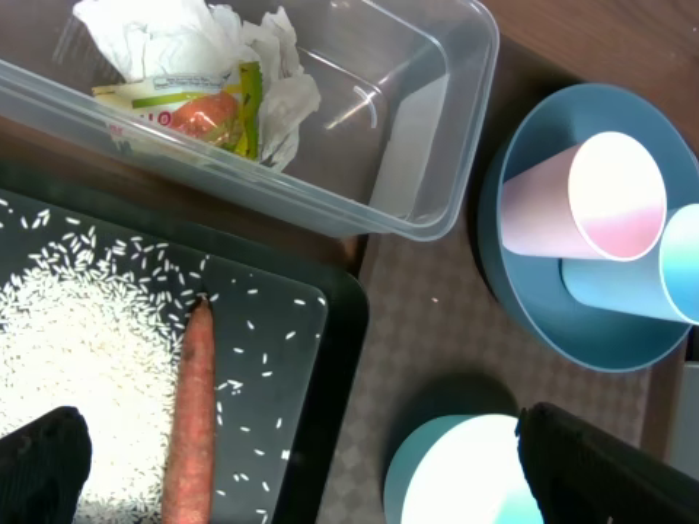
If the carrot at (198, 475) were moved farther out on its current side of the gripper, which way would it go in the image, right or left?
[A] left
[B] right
[A] left
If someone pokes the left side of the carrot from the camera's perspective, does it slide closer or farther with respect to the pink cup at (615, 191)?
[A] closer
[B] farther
[A] closer
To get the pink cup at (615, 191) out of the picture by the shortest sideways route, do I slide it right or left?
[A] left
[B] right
[B] right
